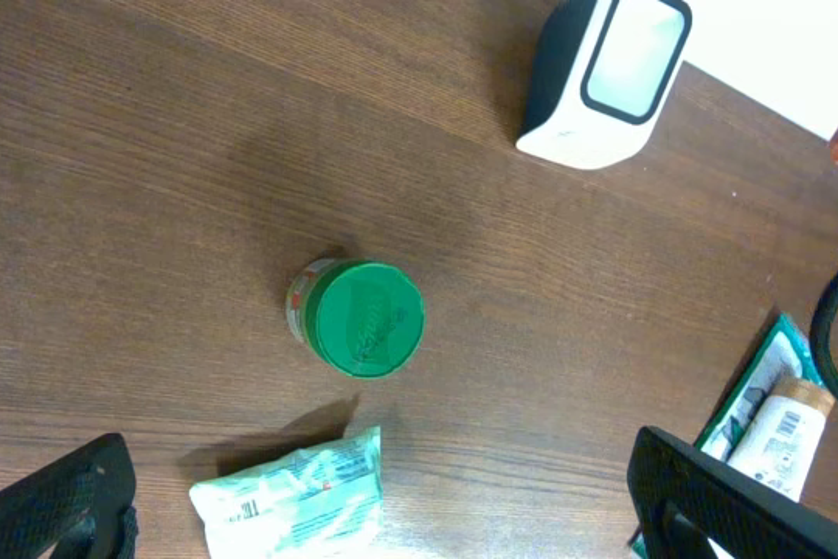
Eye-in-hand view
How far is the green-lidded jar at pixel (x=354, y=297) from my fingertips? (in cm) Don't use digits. eighteen centimetres
